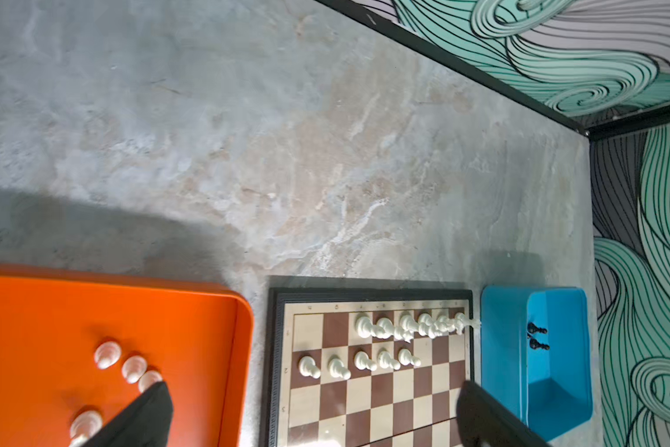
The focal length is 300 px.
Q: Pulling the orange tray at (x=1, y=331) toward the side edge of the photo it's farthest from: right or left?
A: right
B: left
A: A
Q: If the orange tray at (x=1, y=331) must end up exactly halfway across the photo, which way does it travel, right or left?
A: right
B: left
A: A
